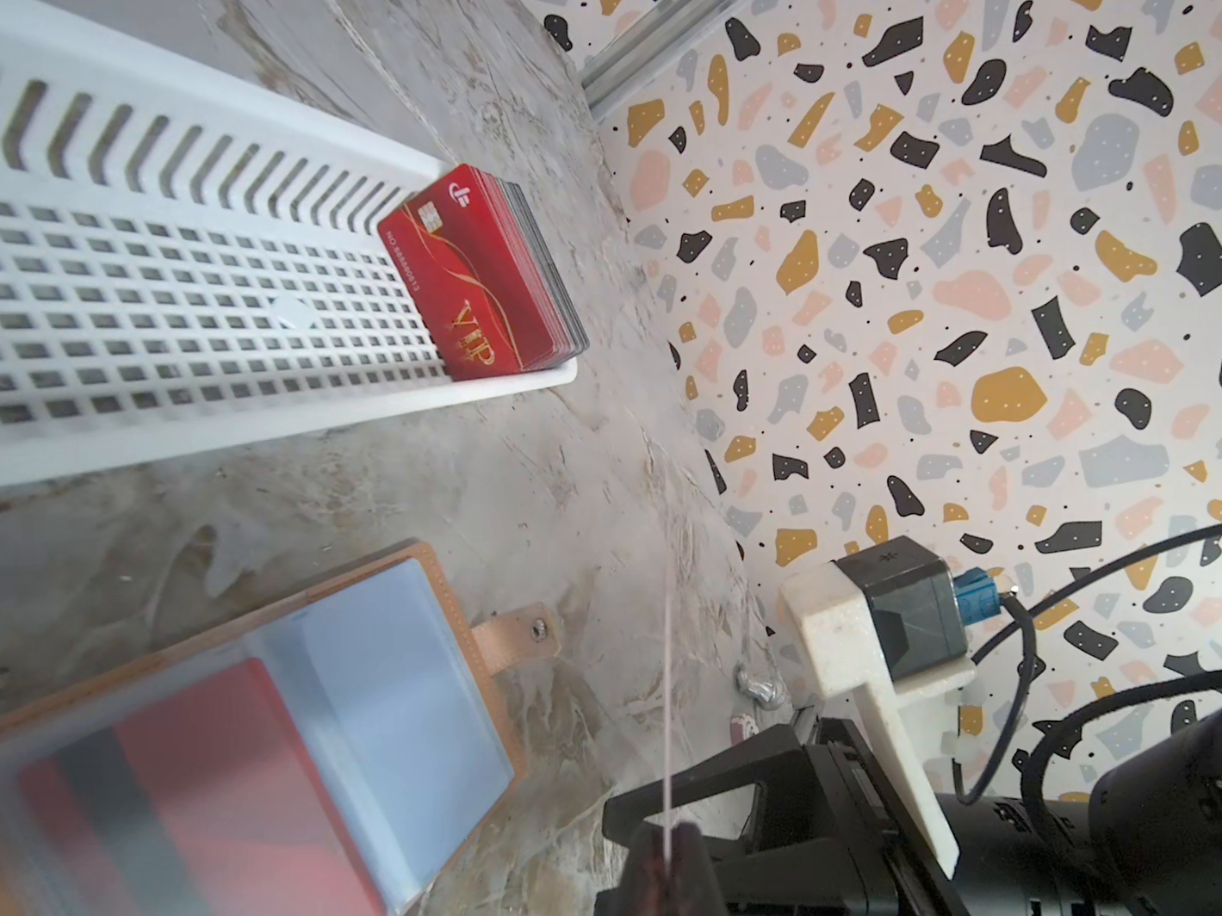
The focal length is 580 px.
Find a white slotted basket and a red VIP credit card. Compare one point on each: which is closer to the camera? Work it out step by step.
White slotted basket: pixel (127, 289), depth ≈ 17.4 cm
Red VIP credit card: pixel (465, 243), depth ≈ 27.4 cm
Compare the depths: 17.4 < 27.4
Closer to the camera: white slotted basket
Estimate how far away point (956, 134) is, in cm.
57.3
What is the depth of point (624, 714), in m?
0.342
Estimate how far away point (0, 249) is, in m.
0.151
